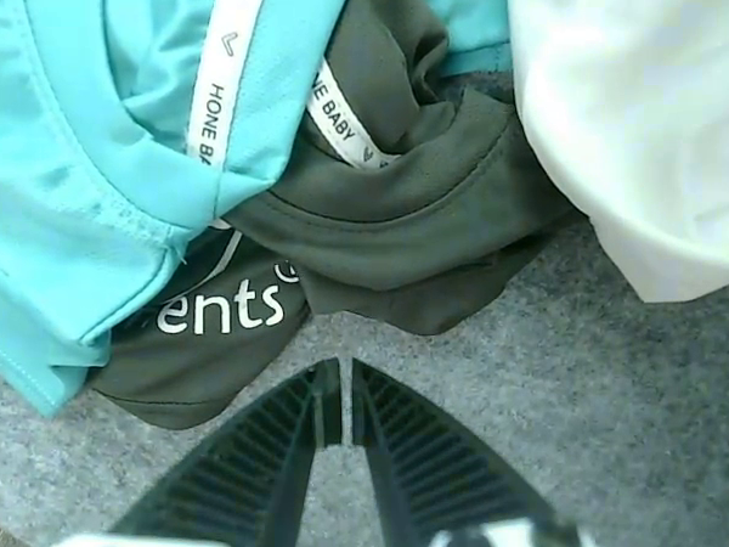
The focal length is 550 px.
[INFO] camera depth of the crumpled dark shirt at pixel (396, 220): 17.0 cm
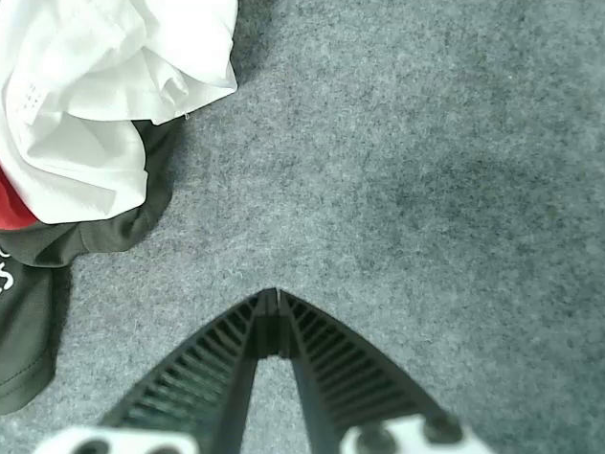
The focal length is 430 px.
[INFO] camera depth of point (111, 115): 17.2 cm
